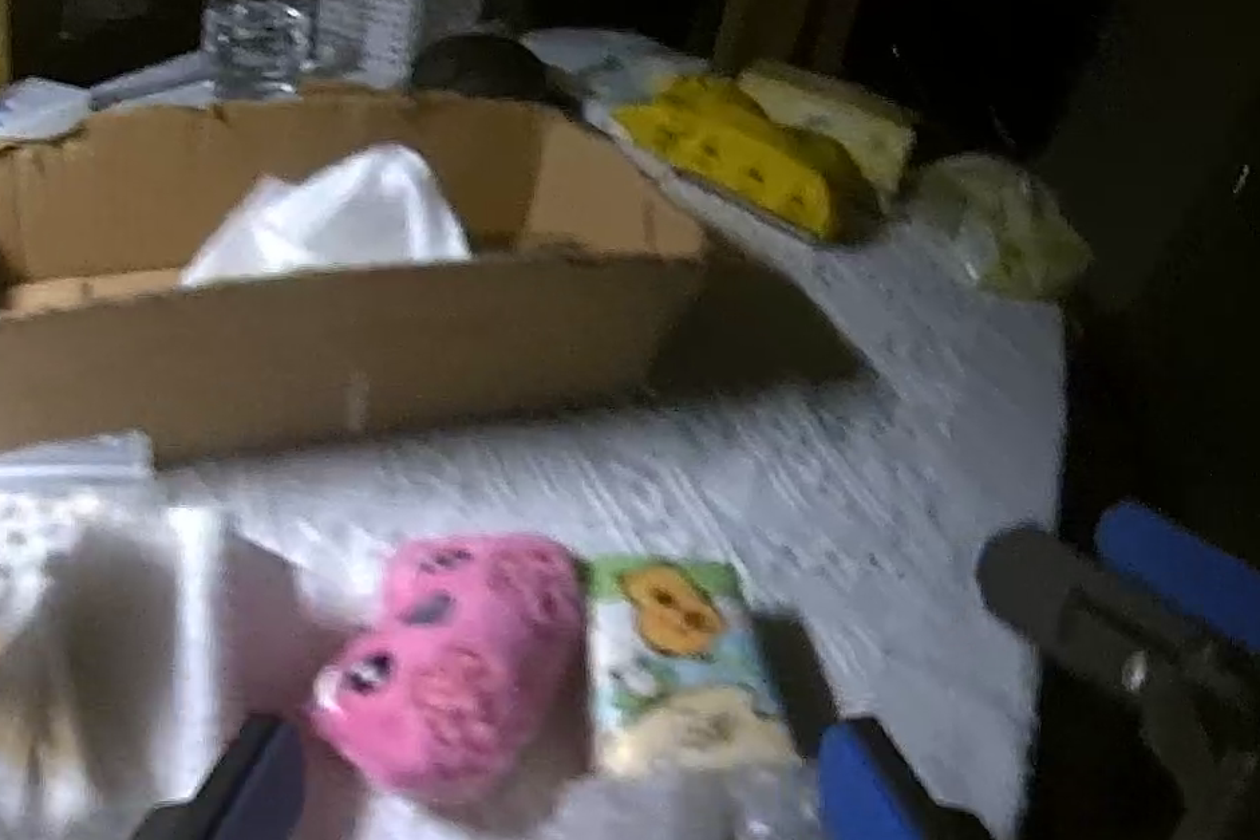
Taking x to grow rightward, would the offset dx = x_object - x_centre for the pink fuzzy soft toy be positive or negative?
negative
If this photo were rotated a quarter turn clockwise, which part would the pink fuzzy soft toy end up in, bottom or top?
top
